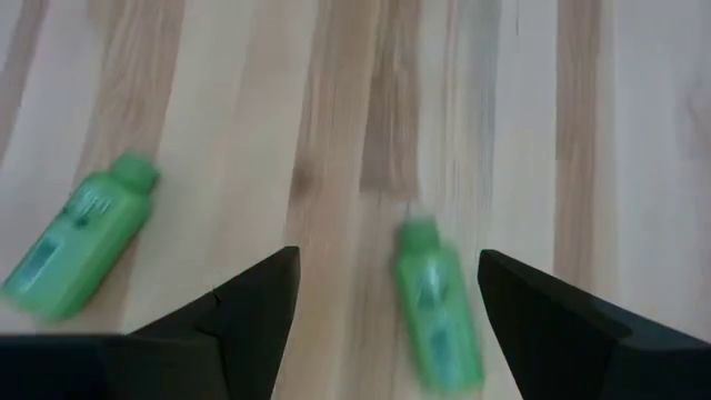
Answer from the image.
Could you check whether the gripper is right or left of the cap at column 134, row 171 in this image?
right
With the gripper not moving, is it right or left that the green bottle at column 52, row 282 must go in the image to align with it?
right
When the cap at column 134, row 171 is moved to the green bottle at column 52, row 282, is the motion up or down in the image?
down
